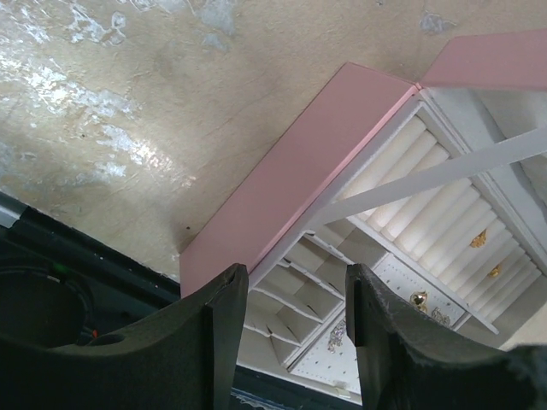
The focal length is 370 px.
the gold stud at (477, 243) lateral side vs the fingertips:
Right.
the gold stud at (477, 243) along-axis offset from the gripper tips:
2.7in.
